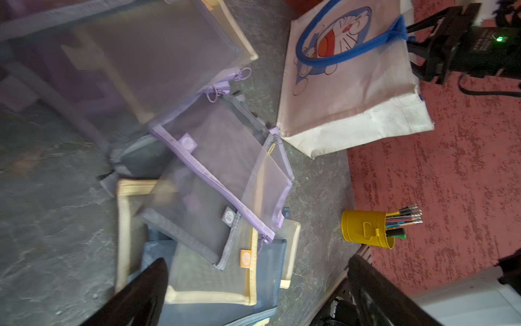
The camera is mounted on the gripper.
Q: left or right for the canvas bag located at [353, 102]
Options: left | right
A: right
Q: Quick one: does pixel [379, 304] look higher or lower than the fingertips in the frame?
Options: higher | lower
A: lower
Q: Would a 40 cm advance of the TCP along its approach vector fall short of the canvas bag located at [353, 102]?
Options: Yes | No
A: No
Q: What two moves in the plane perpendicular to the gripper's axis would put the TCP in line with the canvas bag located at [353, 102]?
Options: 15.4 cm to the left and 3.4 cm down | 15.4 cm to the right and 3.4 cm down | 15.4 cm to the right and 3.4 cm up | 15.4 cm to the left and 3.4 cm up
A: 15.4 cm to the right and 3.4 cm up
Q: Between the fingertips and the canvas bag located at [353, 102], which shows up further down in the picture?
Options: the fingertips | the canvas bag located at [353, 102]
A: the fingertips
